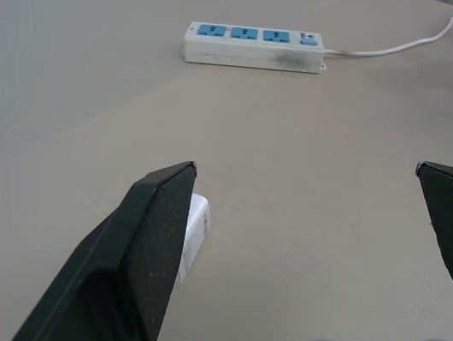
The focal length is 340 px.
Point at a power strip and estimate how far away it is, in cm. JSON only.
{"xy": [254, 45], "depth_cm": 40.1}
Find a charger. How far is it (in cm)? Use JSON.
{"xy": [195, 224], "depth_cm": 20.4}
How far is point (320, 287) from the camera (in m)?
0.22
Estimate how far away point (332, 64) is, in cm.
44.5
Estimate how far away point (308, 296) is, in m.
0.21
